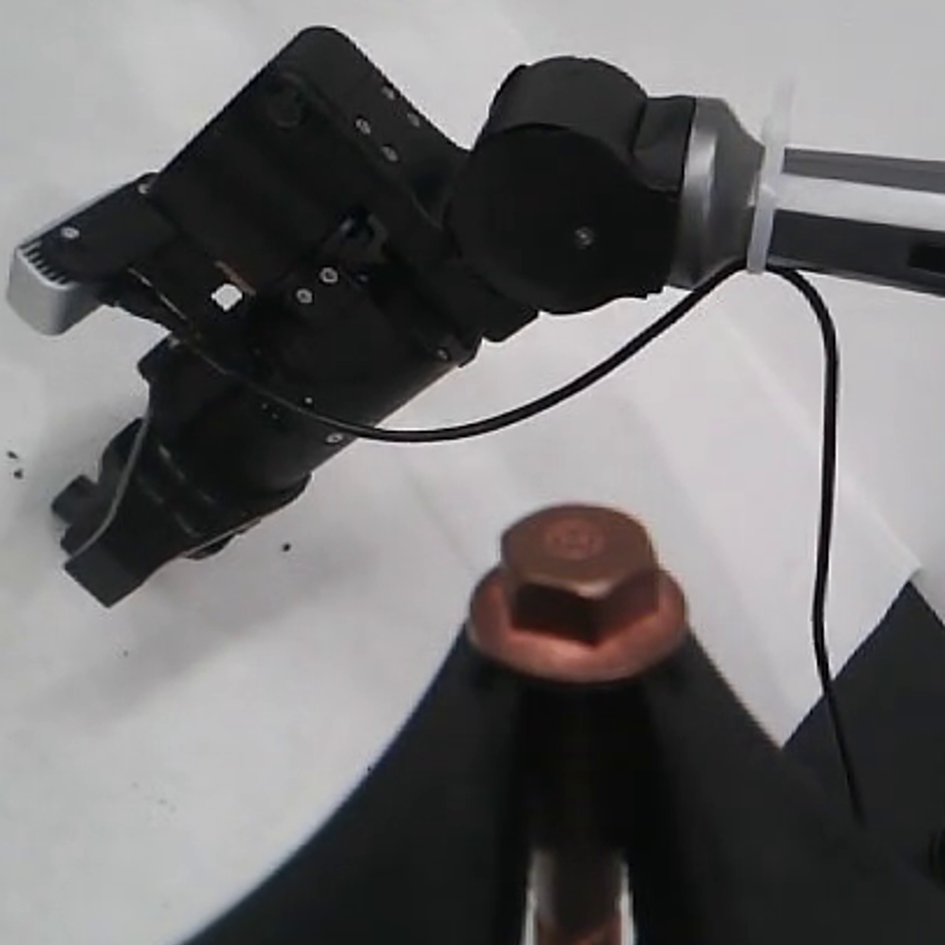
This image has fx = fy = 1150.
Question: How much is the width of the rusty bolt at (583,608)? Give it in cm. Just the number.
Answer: 1.9

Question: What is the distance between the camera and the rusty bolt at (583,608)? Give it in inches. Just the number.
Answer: 3.8

